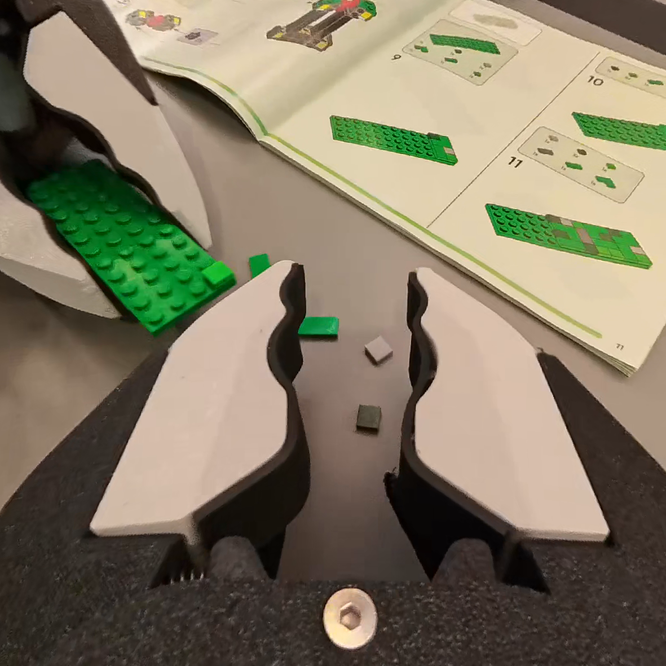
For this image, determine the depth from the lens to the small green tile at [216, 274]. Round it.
Approximately 15 cm.
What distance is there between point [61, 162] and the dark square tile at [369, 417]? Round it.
Approximately 18 cm.
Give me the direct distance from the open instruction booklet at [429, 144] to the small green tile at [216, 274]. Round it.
Approximately 13 cm.
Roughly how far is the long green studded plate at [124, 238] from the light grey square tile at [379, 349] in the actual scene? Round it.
Approximately 10 cm.
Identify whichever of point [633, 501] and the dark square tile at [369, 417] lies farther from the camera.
The dark square tile at [369, 417].
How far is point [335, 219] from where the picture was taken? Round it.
Approximately 20 cm.
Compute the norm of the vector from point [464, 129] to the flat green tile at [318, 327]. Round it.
Approximately 13 cm.
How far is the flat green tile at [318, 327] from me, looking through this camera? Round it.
Approximately 18 cm.
